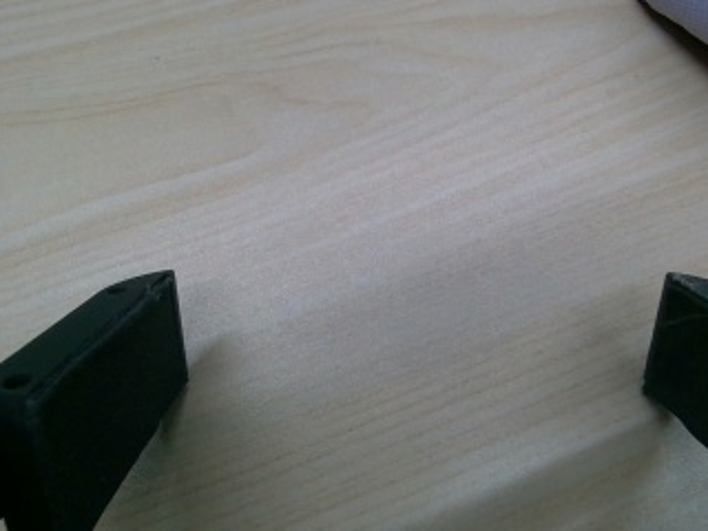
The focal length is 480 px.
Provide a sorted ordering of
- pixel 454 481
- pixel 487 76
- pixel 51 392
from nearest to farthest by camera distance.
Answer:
pixel 51 392 → pixel 454 481 → pixel 487 76

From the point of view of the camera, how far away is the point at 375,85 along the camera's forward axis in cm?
14.0

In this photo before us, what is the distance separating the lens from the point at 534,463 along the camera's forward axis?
9.2 centimetres

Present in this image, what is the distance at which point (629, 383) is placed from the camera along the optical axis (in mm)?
99

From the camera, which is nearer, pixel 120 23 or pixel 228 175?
pixel 228 175

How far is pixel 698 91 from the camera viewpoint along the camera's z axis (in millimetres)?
137

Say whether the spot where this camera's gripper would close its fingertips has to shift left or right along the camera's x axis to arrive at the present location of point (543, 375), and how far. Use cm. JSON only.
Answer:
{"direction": "right", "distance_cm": 2.6}

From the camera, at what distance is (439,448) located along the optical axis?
0.309 feet

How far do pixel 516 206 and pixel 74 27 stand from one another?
148 mm

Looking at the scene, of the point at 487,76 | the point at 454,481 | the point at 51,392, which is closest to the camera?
the point at 51,392

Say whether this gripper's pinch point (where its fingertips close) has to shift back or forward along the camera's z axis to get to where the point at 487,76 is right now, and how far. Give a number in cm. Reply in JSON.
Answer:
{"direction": "forward", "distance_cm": 2.9}

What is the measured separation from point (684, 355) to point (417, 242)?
59 mm

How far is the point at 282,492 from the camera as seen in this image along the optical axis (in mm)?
91

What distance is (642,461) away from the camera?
92 millimetres

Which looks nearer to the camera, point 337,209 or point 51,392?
point 51,392

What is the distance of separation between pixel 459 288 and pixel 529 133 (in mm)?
53

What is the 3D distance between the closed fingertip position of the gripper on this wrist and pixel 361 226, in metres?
0.02

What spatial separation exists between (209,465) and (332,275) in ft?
0.15

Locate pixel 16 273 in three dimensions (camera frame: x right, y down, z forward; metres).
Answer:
(-0.079, 0.002, 0.115)

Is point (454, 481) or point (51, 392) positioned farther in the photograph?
point (454, 481)

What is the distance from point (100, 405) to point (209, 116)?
9.4cm

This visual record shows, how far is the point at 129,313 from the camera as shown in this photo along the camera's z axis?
0.07 meters

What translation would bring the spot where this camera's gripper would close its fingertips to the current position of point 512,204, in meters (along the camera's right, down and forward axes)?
(0.026, -0.022, 0.008)

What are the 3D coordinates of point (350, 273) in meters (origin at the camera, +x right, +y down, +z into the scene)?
(-0.001, 0.002, 0.112)

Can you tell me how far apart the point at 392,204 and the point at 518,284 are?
36 mm

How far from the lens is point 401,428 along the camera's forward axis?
96mm

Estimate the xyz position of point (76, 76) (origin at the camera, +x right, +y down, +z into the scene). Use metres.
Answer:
(-0.083, -0.057, 0.145)
